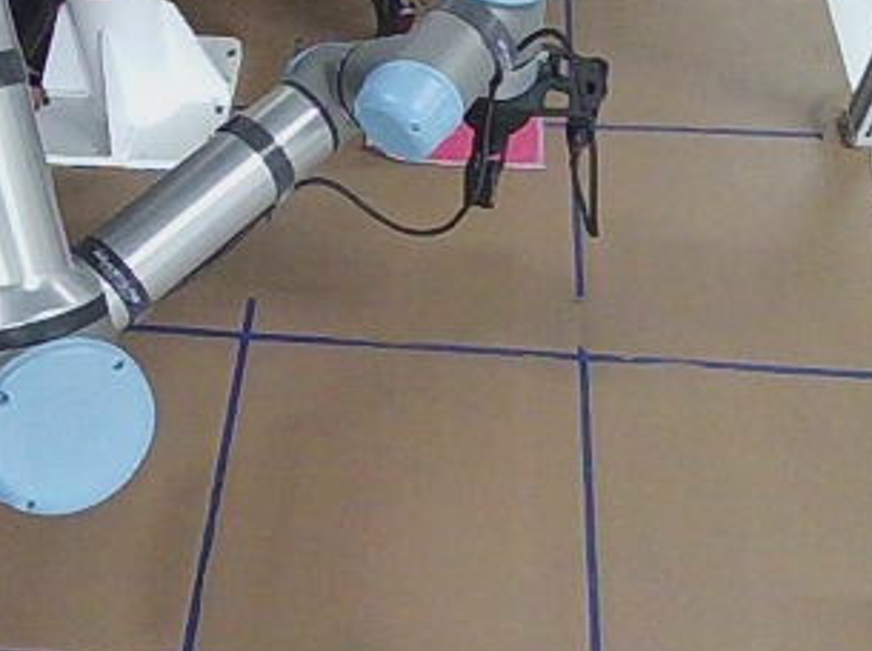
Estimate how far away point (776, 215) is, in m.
1.37
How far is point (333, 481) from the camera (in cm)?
114.2
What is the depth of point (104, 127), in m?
1.43
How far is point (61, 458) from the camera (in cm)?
65.0
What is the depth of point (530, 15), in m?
0.83
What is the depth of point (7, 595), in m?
1.07
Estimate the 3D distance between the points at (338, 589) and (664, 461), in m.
0.39
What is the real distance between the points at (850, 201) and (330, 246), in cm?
68.7
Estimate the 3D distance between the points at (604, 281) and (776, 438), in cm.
27.9
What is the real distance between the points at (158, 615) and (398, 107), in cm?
56.5
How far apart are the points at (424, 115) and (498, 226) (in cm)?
56.8
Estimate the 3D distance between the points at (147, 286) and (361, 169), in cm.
63.8
